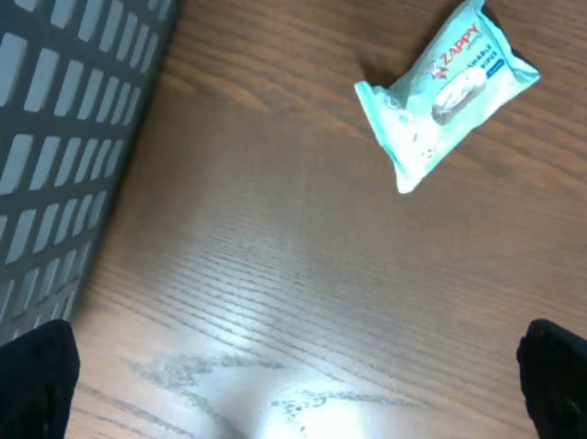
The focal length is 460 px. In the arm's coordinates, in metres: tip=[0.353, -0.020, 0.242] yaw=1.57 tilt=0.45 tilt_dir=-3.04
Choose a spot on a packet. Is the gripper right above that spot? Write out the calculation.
Packet: pixel (471, 74)
Spot straight below the gripper: (309, 227)
Gap right in the image ≈ 0.104 m
Gap up in the image ≈ 0.104 m
Image right, in the arm's axes = (cos(yaw), sin(yaw)) = (cos(1.57), sin(1.57)) = (0.001, 1.000)
Image up, in the arm's axes = (-sin(yaw), cos(yaw)) = (-1.000, 0.001)
Move = gap right × image right + gap up × image up = 0.104 × (0.001, 1.000) + 0.104 × (-1.000, 0.001) = (-0.104, 0.104) m
New position = tip + move = (0.353, -0.020) + (-0.104, 0.104) = (0.249, 0.084) m
Length of the move = √((-0.104)² + 0.104²) = 0.147 m
Lined up (within 0.02 m)? 0.147 ≥ 0.02, so no
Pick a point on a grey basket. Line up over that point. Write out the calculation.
Grey basket: pixel (3, 22)
Spot straight below the gripper: (309, 227)
Gap right in the image ≈ -0.103 m
Gap up in the image ≈ 0.088 m
Image right, in the arm's axes = (cos(yaw), sin(yaw)) = (cos(1.57), sin(1.57)) = (0.001, 1.000)
Image up, in the arm's axes = (-sin(yaw), cos(yaw)) = (-1.000, 0.001)
Move = gap right × image right + gap up × image up = -0.103 × (0.001, 1.000) + 0.088 × (-1.000, 0.001) = (-0.088, -0.103) m
New position = tip + move = (0.353, -0.020) + (-0.088, -0.103) = (0.265, -0.123) m
Length of the move = √((-0.088)² + (-0.103)²) = 0.135 m
Lined up before the move (within 0.02 m)? 0.135 ≥ 0.02, so no
